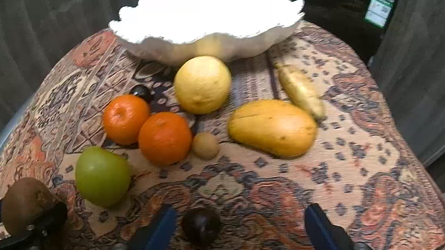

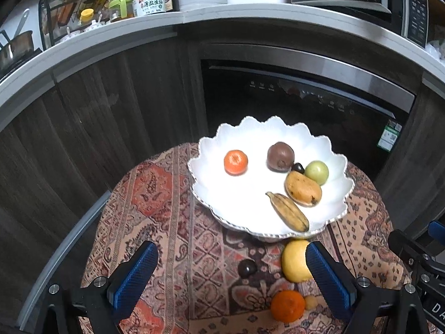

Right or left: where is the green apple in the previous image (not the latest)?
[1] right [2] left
2

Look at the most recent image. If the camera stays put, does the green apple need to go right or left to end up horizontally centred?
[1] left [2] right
1

